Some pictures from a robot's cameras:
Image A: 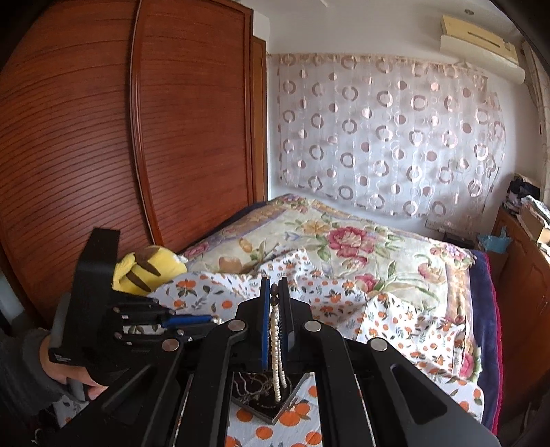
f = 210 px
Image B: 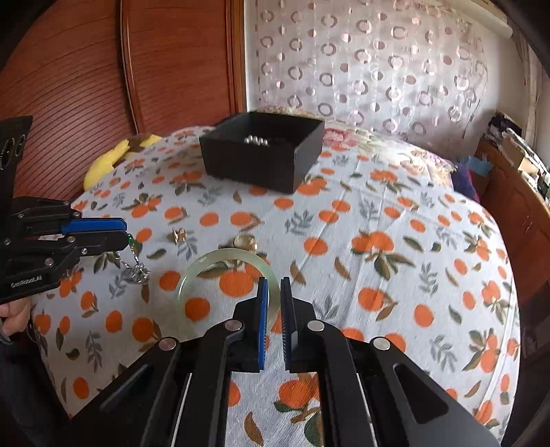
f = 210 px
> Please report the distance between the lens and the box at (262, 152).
0.210 metres
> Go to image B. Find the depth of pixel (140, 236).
0.197 metres
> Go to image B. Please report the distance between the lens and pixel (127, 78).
0.532 metres
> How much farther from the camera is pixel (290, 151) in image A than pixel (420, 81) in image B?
0.964 metres
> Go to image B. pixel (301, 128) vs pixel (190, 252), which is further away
Pixel (301, 128)
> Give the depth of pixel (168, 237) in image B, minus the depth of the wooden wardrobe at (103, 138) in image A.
-0.360 metres
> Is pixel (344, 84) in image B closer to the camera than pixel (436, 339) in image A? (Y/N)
N
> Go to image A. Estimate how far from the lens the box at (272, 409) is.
0.195 metres
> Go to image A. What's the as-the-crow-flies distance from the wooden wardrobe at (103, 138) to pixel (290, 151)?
1.833 metres
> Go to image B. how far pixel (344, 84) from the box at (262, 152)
1.977 metres
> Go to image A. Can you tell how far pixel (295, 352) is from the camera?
0.071 metres
